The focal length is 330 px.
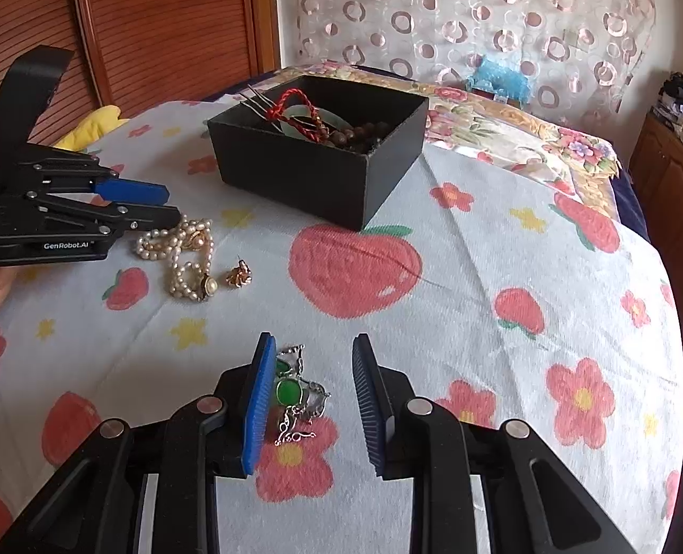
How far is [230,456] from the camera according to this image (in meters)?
0.064

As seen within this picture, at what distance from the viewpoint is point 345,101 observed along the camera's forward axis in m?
0.264

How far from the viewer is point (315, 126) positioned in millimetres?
241

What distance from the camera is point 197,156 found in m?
0.278

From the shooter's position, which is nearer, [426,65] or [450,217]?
[450,217]

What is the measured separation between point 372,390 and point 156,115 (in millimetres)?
471

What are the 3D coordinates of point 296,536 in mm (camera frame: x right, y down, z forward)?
(-15, 105, 100)

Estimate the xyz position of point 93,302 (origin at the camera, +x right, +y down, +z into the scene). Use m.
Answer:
(-0.159, 0.018, 0.167)

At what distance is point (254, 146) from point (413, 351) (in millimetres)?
159

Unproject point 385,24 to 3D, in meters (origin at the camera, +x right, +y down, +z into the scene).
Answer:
(0.307, -1.532, 1.545)

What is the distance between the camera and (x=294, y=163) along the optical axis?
19.2 cm

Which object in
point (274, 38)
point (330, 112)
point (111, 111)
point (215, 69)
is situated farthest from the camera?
point (274, 38)

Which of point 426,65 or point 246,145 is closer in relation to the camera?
point 246,145

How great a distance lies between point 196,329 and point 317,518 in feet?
0.367

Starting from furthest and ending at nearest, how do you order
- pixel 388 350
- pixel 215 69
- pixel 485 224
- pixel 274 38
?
pixel 274 38
pixel 215 69
pixel 485 224
pixel 388 350

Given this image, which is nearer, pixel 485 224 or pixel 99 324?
pixel 99 324

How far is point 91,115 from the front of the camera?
18.52 inches

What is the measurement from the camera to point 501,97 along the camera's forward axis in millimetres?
1445

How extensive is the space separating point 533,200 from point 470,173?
0.204ft

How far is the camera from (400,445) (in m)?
0.072

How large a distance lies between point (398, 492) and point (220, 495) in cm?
7.4

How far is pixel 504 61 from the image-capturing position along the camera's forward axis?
1.427m

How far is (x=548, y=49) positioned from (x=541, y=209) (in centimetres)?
187.0
